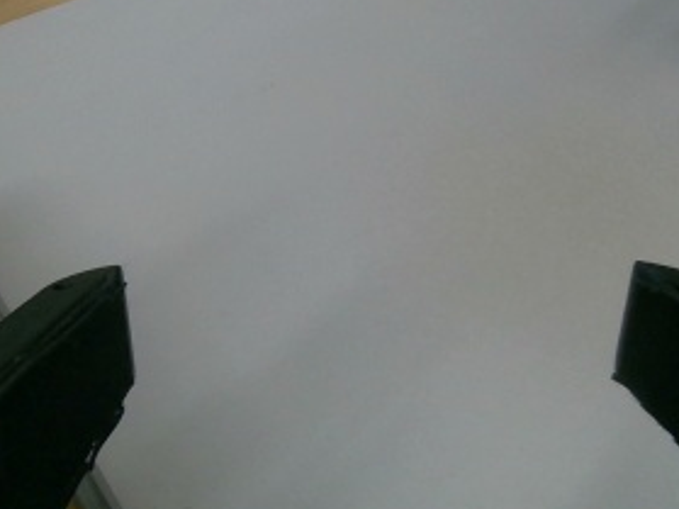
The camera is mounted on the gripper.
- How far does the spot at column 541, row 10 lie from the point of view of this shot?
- 402 mm
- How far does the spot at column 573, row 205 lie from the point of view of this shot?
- 278 mm
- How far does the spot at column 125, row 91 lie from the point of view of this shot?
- 316 mm
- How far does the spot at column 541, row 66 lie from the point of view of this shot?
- 356 mm
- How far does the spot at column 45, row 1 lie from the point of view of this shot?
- 404 mm
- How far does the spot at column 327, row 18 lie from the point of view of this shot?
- 380 mm
